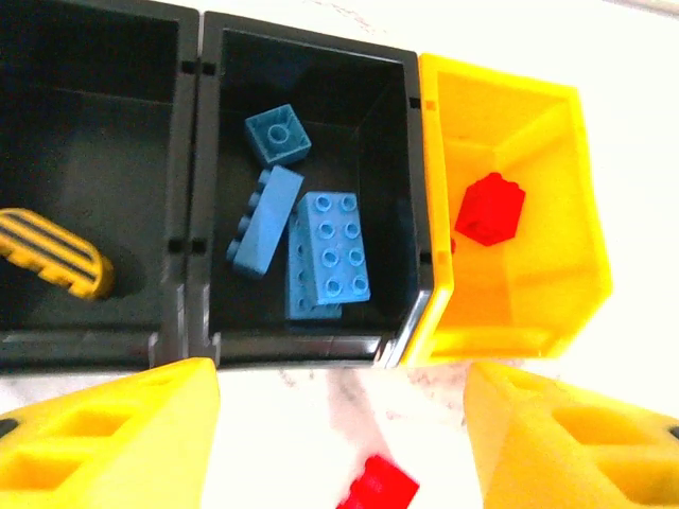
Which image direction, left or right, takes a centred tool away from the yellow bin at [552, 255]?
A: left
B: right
A
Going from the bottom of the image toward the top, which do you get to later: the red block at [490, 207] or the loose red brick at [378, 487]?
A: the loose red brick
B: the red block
B
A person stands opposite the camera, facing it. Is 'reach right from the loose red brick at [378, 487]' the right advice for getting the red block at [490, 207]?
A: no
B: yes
A
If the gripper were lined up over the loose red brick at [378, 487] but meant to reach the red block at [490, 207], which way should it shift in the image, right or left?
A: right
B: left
A
